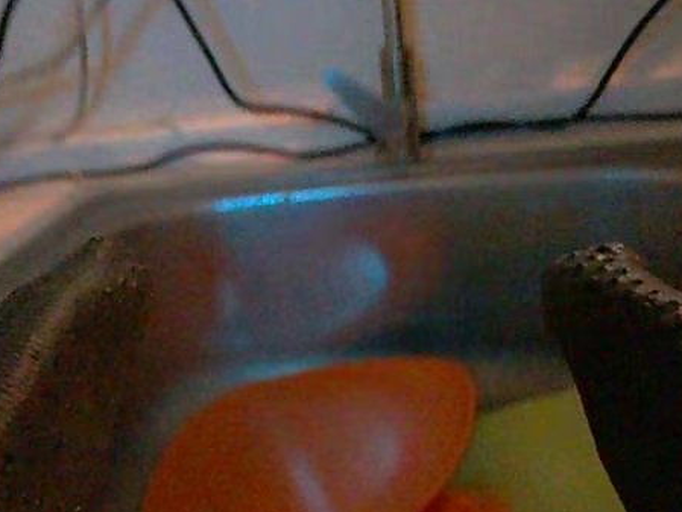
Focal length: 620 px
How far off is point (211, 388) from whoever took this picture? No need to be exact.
19 in
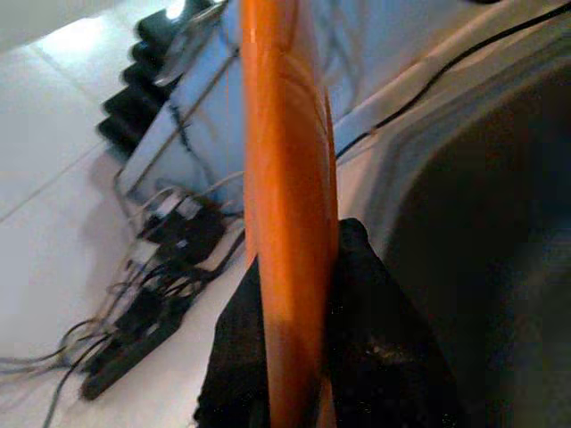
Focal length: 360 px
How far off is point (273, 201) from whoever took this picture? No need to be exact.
2 in
